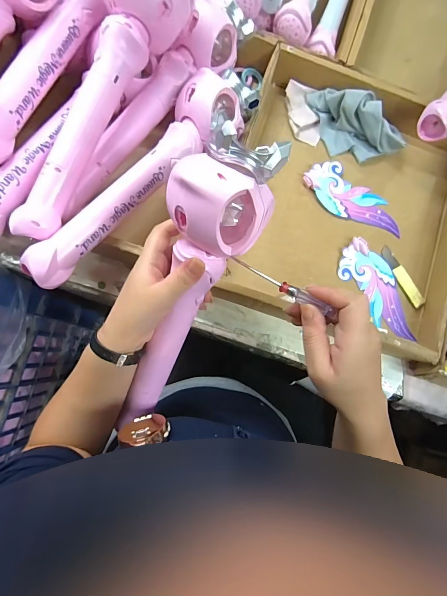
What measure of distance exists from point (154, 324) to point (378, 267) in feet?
1.165

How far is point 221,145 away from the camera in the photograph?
0.257 metres

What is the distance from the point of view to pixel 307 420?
498 mm

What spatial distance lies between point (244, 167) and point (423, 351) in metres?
0.338

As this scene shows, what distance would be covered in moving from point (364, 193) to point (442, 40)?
1.051 feet

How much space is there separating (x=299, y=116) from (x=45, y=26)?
34.4cm

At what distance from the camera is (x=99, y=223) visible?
38.5cm

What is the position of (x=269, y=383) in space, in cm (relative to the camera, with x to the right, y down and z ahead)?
(8.1, 15.0, 53.6)

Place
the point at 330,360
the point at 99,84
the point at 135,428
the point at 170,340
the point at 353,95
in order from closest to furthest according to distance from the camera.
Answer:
the point at 330,360, the point at 135,428, the point at 170,340, the point at 99,84, the point at 353,95

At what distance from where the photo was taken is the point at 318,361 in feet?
0.831

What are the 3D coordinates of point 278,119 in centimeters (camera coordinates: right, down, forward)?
(8.9, -28.0, 53.3)

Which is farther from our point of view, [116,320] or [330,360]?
[116,320]

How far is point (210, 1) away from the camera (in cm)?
42.8

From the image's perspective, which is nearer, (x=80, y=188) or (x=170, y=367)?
(x=170, y=367)

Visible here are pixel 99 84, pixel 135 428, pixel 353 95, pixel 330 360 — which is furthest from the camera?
pixel 353 95

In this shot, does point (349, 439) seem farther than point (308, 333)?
Yes

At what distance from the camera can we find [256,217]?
27.6cm

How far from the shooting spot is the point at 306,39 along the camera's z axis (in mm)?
501

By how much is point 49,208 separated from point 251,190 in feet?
0.804

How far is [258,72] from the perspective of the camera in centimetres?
52.9

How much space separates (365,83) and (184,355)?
50.5 centimetres

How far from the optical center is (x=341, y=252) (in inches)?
19.20

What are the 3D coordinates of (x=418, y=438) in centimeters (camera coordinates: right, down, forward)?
(50.9, 36.9, 78.1)
